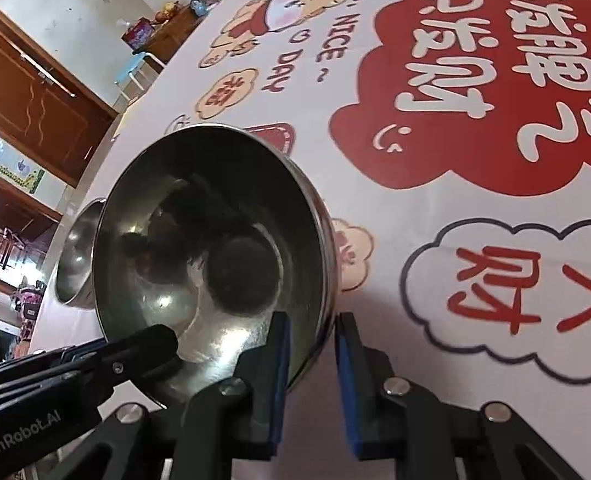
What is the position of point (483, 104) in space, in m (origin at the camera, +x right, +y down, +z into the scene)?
(0.130, -0.095, 0.194)

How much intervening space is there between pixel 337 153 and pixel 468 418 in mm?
204

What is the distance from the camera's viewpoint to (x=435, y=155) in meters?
0.20

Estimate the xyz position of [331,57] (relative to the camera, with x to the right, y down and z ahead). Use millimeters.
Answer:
(34, -181, 298)

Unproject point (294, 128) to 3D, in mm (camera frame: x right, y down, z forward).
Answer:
(-1, -95, 275)

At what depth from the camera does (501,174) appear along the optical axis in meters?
0.17

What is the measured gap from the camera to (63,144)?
2713mm

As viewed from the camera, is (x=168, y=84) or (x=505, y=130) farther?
(x=168, y=84)

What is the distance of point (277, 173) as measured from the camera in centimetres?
14.1

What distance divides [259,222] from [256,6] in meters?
0.51

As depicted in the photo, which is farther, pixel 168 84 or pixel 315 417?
pixel 168 84

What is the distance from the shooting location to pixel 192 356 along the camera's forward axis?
15.6 centimetres

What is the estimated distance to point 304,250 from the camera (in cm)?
14.6

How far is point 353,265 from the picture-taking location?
196mm

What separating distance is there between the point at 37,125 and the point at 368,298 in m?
3.63

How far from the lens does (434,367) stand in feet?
0.49

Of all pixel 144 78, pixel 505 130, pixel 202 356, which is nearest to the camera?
pixel 202 356

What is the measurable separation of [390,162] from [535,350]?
147 mm

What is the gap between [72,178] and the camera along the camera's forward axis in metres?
2.80

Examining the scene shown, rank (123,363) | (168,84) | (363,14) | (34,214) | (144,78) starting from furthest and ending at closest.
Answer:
(34,214), (144,78), (168,84), (363,14), (123,363)

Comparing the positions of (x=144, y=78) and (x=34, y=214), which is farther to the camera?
(x=34, y=214)

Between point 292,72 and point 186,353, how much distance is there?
286mm

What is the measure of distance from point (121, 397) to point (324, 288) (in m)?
0.24
